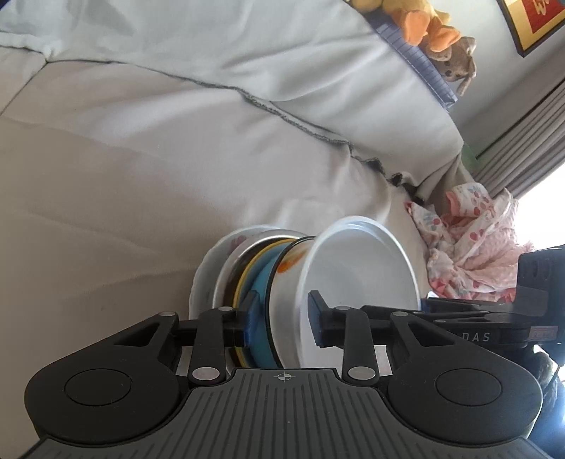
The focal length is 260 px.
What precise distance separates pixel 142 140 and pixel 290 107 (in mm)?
344

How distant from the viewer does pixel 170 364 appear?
7.2 centimetres

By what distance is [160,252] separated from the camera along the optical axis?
0.759 feet

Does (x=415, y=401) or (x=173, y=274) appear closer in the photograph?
(x=415, y=401)

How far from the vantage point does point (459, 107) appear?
2.864 ft

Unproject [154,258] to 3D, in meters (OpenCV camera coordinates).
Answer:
(-0.122, 0.024, 0.225)

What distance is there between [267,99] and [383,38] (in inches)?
11.30

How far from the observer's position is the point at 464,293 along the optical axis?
1.773ft

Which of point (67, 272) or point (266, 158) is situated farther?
point (266, 158)

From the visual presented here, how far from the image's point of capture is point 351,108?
54.8cm

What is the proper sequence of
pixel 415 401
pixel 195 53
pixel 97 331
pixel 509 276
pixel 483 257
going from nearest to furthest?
pixel 415 401
pixel 97 331
pixel 195 53
pixel 509 276
pixel 483 257

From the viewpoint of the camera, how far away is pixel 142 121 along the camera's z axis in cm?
28.2

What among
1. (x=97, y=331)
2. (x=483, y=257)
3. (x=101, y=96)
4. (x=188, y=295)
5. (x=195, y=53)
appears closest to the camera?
(x=97, y=331)

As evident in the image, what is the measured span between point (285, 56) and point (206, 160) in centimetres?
28.0

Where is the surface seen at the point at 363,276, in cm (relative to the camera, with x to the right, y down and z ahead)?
(5.9, 3.2, 18.9)

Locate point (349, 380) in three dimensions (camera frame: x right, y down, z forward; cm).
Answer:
(1.7, 3.9, 6.0)

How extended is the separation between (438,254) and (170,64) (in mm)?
732

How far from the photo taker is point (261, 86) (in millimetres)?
456

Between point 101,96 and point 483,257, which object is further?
point 483,257

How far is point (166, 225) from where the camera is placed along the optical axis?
24.7cm

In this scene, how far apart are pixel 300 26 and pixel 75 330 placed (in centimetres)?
54.5

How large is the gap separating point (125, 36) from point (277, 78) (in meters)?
0.309

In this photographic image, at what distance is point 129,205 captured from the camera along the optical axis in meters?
0.231
